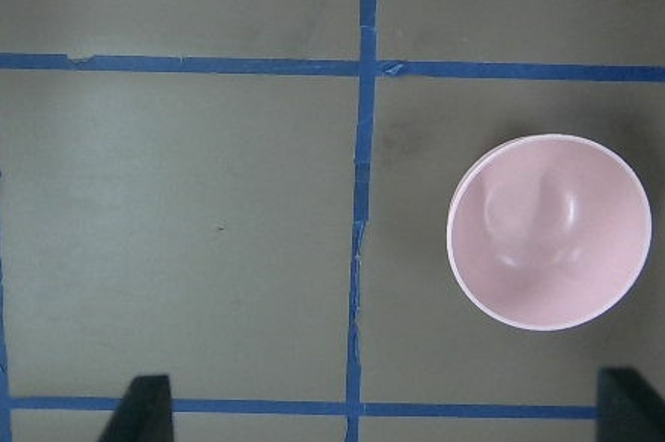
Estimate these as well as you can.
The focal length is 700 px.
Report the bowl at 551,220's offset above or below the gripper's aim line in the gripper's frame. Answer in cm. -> down by 2.8 cm
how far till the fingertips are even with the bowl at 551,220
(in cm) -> about 29.8 cm
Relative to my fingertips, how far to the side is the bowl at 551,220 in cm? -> right by 13.2 cm
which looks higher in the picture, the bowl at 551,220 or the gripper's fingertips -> the bowl at 551,220
